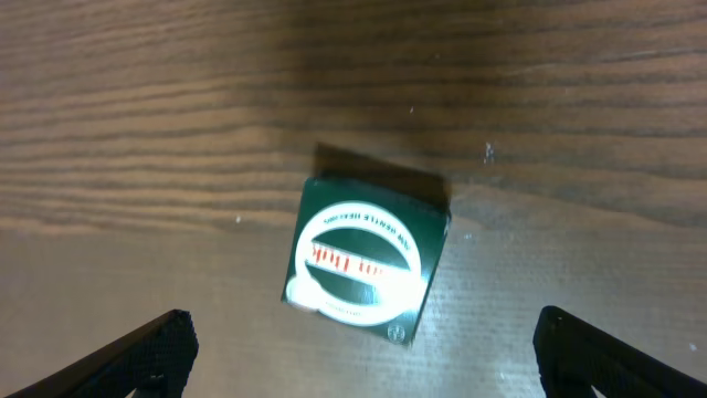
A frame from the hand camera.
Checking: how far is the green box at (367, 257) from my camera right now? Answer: 15.5 cm.
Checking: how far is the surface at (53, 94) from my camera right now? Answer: 20.7 cm.
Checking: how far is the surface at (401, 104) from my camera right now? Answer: 16.6 cm.
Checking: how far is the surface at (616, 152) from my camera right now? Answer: 15.1 cm.
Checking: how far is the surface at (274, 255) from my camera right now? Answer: 19.5 cm.
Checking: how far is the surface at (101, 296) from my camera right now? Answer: 22.7 cm.
